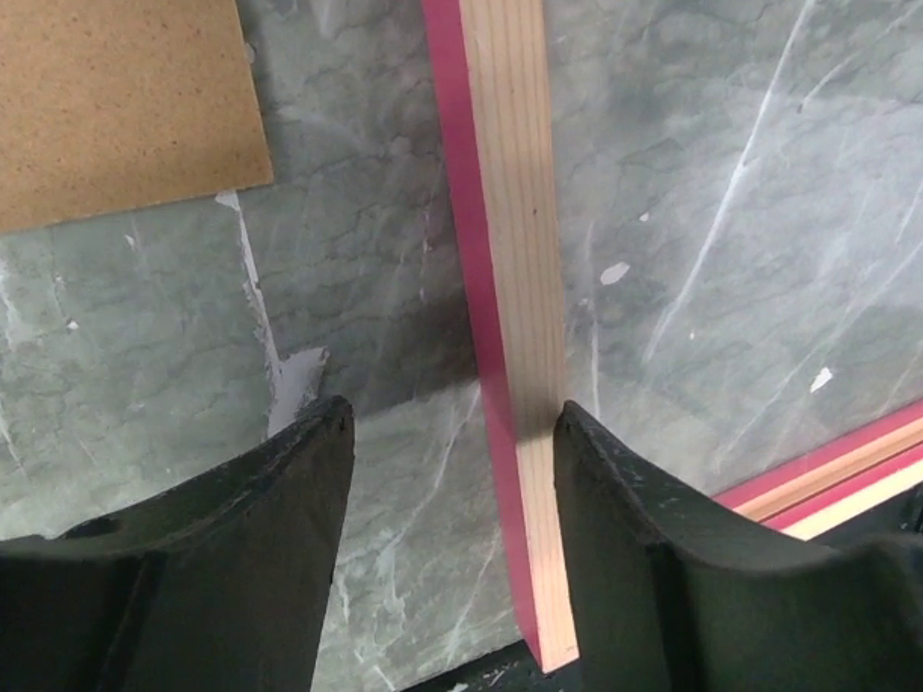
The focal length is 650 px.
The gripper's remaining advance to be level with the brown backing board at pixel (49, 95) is 0.3 inches.
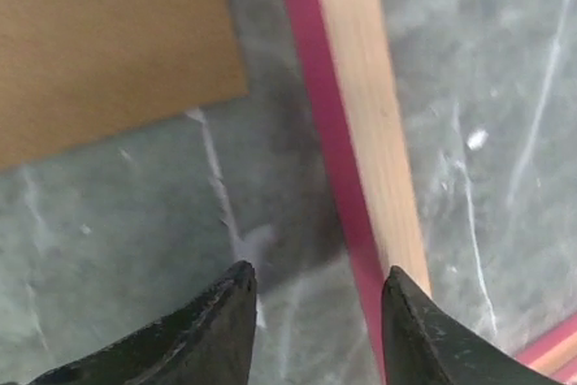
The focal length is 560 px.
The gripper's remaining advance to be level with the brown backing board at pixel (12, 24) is 0.5 inches.
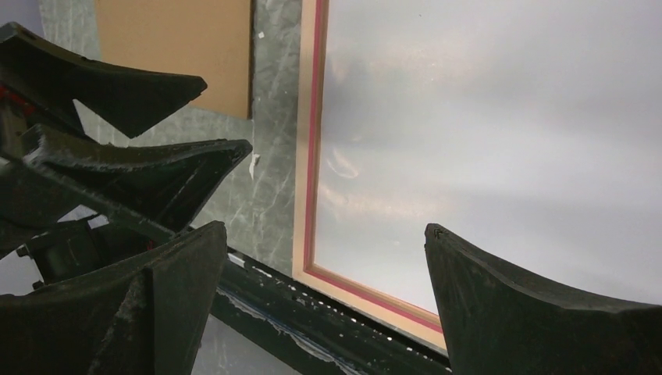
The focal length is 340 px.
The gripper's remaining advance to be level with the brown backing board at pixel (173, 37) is 12.0 inches.
